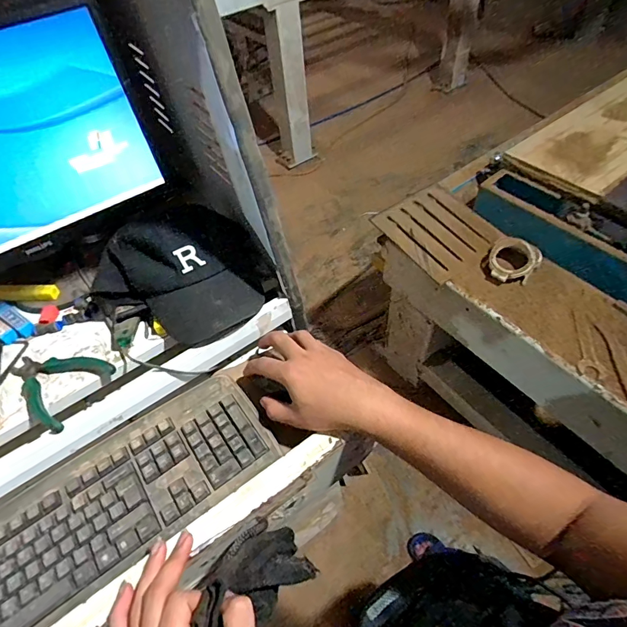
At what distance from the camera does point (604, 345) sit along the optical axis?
95.7cm

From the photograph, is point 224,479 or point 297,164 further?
point 297,164

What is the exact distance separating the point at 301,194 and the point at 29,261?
1.917 metres

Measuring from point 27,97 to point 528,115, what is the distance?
251.3 centimetres

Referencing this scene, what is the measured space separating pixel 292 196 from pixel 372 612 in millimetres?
2094

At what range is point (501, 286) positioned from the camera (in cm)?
110.5

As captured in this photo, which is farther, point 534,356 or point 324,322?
point 324,322

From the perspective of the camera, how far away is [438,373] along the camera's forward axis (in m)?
1.493

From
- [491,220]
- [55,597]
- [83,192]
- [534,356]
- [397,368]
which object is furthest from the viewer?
[397,368]

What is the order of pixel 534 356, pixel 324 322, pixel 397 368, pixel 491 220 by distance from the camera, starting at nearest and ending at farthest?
pixel 534 356, pixel 491 220, pixel 397 368, pixel 324 322

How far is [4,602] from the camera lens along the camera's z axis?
42.0 centimetres

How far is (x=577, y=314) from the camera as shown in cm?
100.6

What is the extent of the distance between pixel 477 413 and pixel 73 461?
50.28 inches

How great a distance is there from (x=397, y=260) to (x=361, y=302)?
1.841ft

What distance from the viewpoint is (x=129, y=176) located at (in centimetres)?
61.5

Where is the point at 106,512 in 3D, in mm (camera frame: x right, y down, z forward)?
(-235, 226, 466)

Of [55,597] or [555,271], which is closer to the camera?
[55,597]

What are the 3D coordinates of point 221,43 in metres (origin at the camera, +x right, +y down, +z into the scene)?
(-0.082, -0.241, 0.366)

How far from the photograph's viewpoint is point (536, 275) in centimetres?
106.8

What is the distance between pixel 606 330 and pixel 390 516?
0.917 metres

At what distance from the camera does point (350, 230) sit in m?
2.335

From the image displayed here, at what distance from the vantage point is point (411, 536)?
1404mm

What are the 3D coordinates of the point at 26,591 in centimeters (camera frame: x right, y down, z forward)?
(-29.7, 28.8, 42.4)
